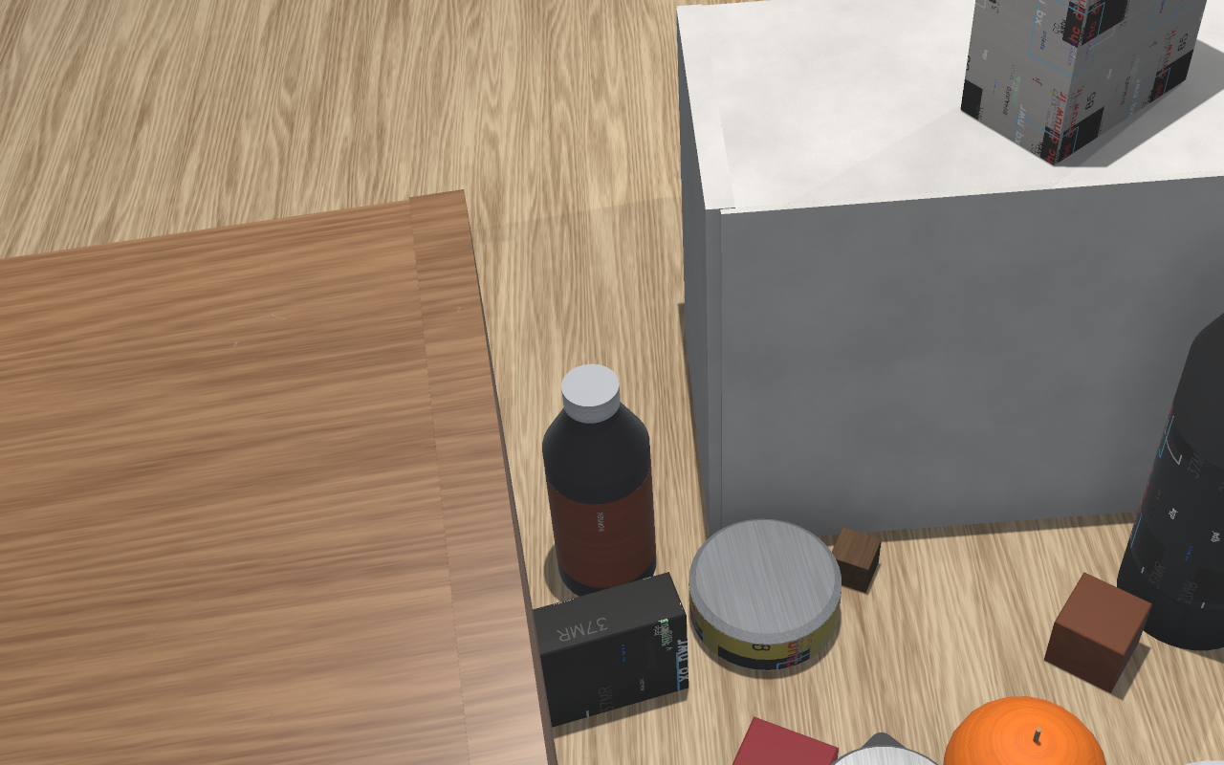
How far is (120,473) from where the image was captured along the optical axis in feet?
1.388

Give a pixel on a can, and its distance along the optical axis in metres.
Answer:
(764, 594), 0.842 metres

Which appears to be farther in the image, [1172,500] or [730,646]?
[730,646]

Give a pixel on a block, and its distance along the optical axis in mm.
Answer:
[1097, 632], 809 mm

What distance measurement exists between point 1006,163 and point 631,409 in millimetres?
331

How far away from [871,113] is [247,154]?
593mm

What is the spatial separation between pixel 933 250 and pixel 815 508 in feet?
0.669

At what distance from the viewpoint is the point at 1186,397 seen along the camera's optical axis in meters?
0.742

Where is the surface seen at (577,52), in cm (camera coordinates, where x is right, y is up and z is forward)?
(-2.9, 27.2, 125.7)

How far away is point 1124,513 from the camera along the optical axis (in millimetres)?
909

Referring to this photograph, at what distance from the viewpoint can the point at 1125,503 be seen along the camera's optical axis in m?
0.903

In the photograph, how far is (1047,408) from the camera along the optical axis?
0.836 m

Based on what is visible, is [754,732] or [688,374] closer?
[754,732]

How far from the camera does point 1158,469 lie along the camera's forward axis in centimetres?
78.9

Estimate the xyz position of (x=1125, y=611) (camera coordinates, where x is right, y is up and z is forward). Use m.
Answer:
(0.275, -0.122, 0.817)

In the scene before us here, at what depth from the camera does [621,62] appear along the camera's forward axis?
4.082 ft

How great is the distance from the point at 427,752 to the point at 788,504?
21.54 inches

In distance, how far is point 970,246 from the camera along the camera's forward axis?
74.5cm

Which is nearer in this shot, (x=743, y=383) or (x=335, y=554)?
(x=335, y=554)
